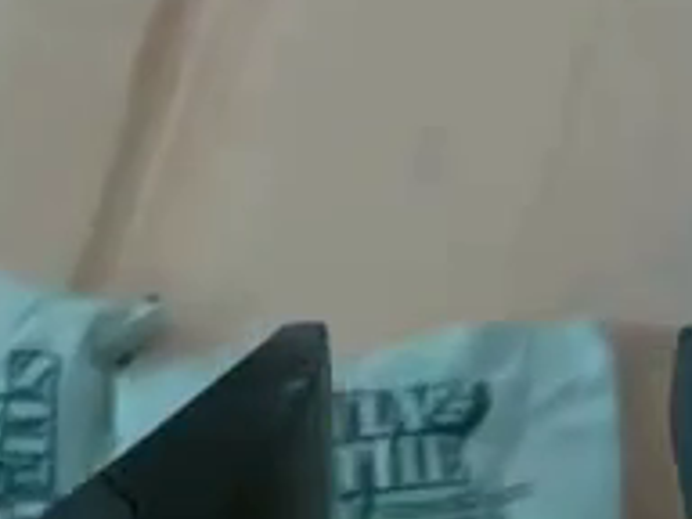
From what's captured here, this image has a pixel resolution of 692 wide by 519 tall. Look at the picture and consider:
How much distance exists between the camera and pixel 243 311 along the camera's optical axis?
144mm

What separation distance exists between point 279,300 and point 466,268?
2.3 cm

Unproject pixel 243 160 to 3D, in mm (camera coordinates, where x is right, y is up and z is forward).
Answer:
(-13, 13, 153)

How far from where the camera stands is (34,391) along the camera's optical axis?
13.9cm

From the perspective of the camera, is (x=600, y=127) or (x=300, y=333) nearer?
(x=300, y=333)

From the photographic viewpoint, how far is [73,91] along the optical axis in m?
0.163

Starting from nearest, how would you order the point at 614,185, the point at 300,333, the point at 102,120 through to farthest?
the point at 300,333 → the point at 614,185 → the point at 102,120

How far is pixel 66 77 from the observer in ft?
0.540

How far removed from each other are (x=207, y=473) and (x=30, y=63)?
0.350 ft

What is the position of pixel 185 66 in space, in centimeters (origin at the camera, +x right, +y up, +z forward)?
(-2.2, 2.7, 16.1)

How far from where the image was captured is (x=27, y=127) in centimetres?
16.3

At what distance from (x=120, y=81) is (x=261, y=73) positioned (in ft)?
0.067

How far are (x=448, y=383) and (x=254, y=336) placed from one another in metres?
0.026

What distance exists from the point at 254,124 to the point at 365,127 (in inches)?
0.60

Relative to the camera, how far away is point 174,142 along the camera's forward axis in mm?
156

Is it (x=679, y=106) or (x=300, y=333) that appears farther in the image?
(x=679, y=106)

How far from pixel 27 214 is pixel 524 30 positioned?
0.230 feet

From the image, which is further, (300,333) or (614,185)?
(614,185)

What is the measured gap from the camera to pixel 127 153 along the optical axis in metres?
0.157

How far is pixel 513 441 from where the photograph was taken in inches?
5.00

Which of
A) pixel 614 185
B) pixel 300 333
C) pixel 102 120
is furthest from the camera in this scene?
pixel 102 120

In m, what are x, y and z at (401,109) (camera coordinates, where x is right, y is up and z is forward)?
(0.007, 0.019, 0.150)

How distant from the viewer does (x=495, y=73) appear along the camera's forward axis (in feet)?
0.488
